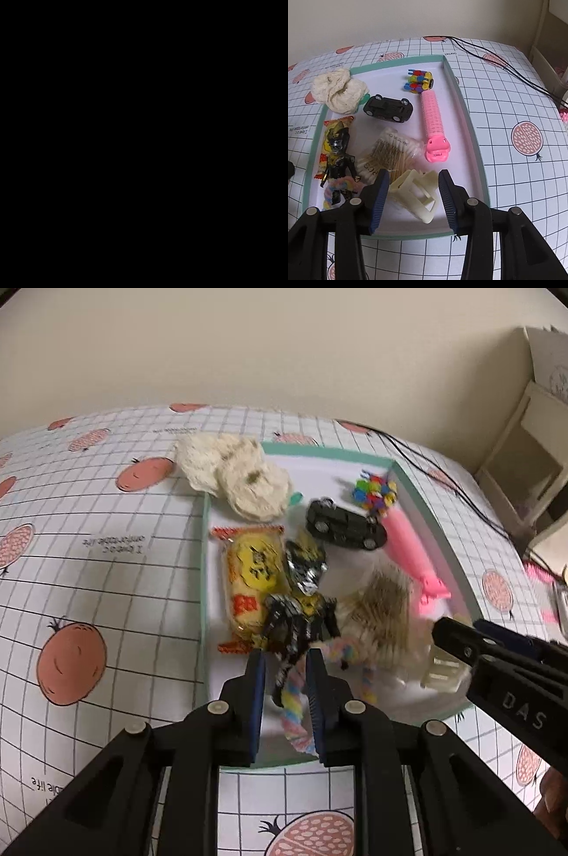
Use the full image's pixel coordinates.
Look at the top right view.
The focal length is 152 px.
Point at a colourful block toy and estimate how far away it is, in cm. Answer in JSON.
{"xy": [420, 80], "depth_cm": 22.8}
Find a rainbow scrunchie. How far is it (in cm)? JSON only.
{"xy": [337, 188], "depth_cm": 14.5}
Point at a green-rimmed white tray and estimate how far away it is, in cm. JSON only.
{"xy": [460, 99], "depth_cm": 21.8}
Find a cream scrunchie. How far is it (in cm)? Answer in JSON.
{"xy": [340, 92], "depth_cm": 22.8}
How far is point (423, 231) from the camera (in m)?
0.15
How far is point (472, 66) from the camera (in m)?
0.29
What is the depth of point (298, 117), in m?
0.28
